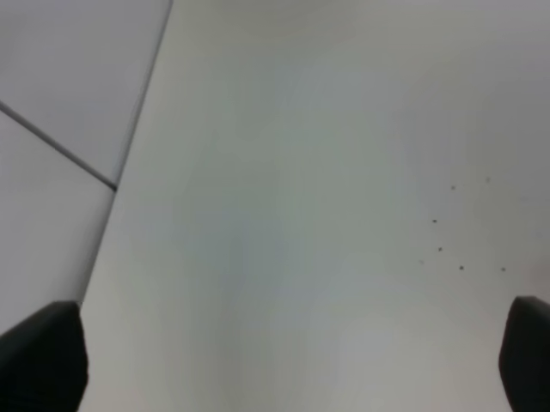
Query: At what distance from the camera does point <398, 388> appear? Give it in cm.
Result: 43.7 cm
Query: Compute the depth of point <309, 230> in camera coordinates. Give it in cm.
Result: 48.3 cm
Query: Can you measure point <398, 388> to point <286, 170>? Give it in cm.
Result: 21.8 cm
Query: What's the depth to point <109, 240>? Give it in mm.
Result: 511 mm
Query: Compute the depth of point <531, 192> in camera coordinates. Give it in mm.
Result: 462 mm
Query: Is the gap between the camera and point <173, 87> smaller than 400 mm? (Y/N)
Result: N
